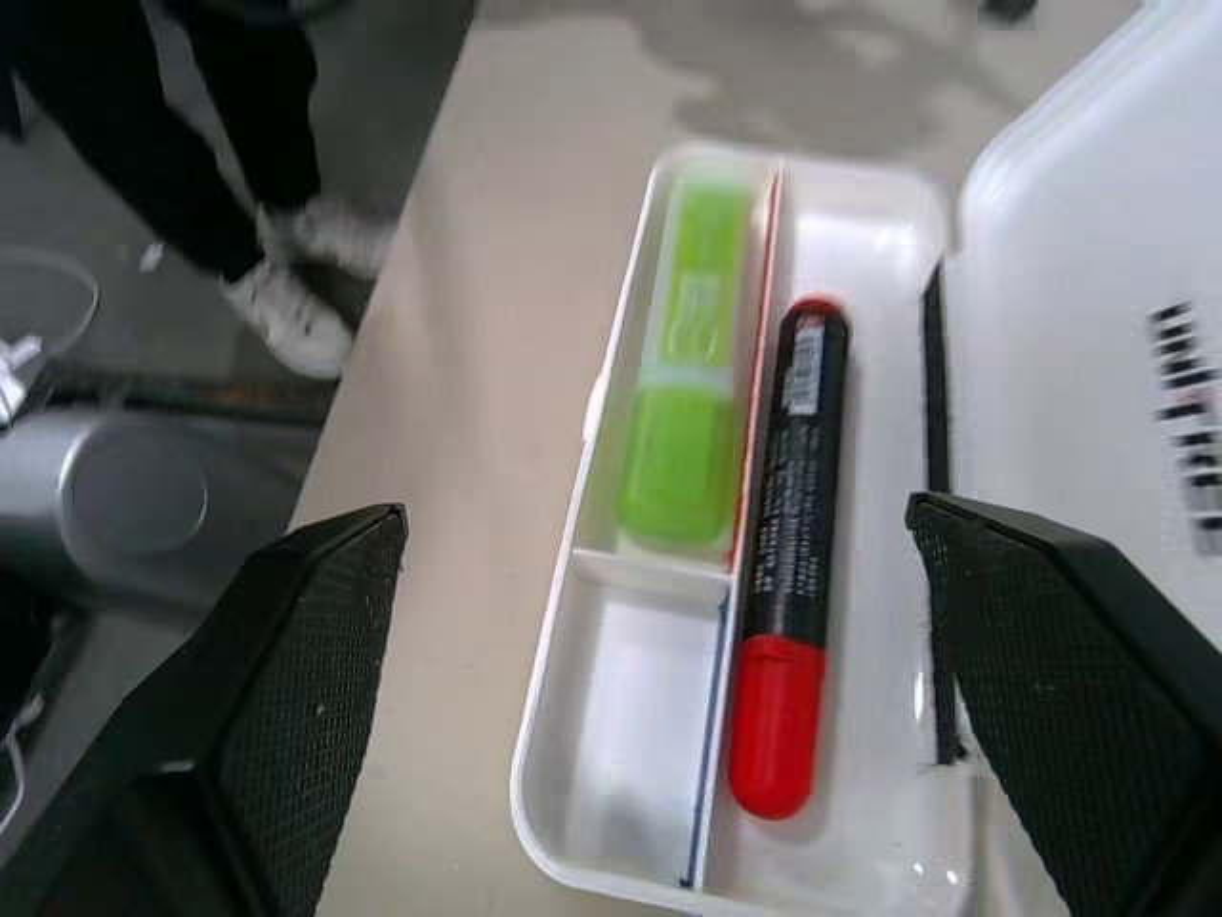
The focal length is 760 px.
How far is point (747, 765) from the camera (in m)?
0.149
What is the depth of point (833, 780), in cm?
15.7
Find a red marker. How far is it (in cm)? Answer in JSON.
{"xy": [778, 682], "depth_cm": 15.3}
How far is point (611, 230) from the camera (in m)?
0.229
